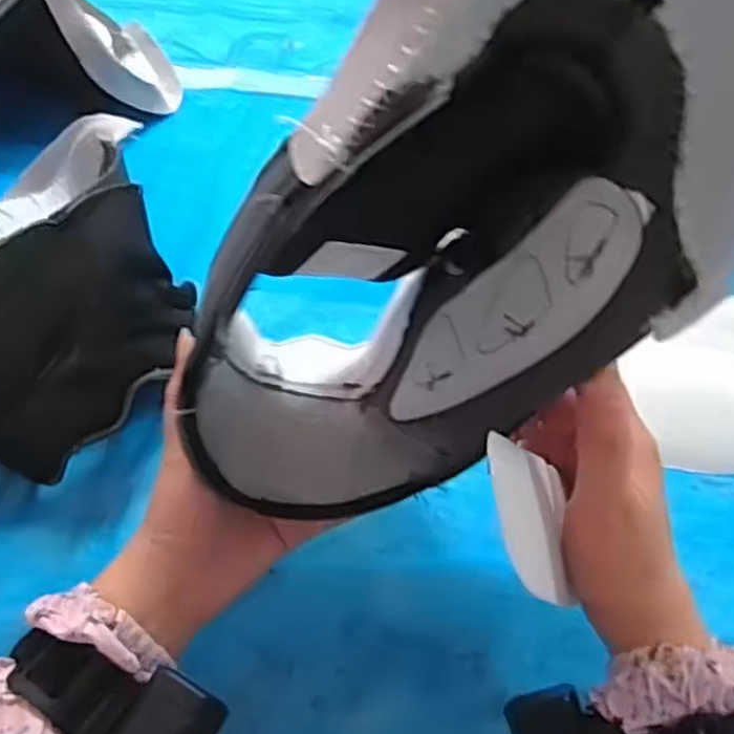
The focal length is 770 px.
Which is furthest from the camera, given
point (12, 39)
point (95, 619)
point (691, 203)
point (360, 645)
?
point (12, 39)

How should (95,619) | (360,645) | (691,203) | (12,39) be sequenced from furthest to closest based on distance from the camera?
(12,39) → (360,645) → (95,619) → (691,203)

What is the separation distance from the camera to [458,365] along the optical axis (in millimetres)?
361

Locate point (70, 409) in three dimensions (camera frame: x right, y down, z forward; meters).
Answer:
(-0.164, 0.025, 0.409)

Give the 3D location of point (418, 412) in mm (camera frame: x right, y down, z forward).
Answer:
(23, 24, 371)

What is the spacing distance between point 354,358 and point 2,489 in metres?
0.221

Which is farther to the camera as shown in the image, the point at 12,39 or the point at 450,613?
the point at 12,39

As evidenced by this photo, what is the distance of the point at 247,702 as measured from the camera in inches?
14.24

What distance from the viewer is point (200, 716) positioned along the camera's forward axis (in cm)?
30.3

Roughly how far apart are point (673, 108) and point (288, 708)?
0.303 m

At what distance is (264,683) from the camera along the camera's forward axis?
0.369 m

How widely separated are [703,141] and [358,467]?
19.6 cm

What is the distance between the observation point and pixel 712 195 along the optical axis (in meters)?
0.275

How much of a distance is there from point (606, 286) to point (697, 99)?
6.8cm

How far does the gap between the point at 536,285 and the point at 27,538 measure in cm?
30.4

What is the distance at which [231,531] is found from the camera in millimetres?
358

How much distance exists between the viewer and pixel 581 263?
0.309m

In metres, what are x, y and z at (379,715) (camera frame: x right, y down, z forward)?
(0.005, 0.174, 0.370)

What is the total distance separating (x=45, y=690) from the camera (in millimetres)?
300

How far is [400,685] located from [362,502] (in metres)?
0.099

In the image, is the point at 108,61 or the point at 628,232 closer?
the point at 628,232

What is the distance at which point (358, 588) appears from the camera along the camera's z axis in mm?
406

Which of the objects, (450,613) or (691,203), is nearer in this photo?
(691,203)
